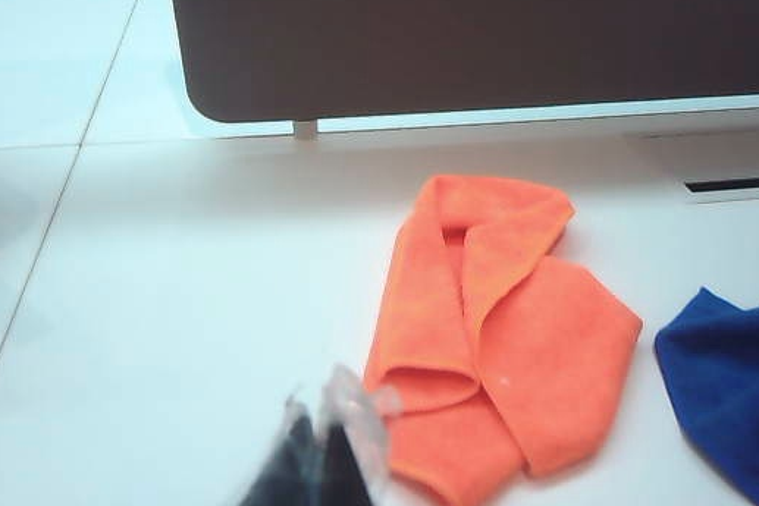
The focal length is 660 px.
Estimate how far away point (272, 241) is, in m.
0.498
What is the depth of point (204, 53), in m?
0.554
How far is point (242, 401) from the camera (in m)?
0.379
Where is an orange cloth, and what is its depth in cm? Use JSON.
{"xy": [501, 339], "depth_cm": 40.3}
